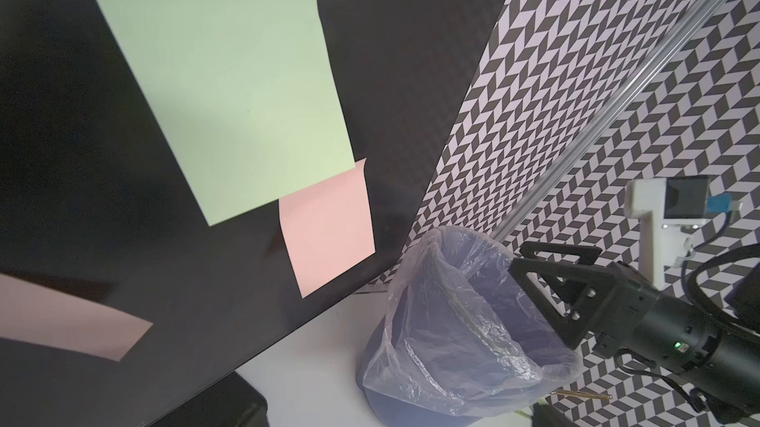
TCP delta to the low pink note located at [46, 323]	Left 11.9 centimetres, up 2.0 centimetres, forward 1.6 centimetres
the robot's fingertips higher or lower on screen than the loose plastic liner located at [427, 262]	Lower
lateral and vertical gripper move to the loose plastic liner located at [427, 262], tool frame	Right 6.2 centimetres, down 7.7 centimetres
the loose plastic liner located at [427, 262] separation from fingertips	24.6 centimetres
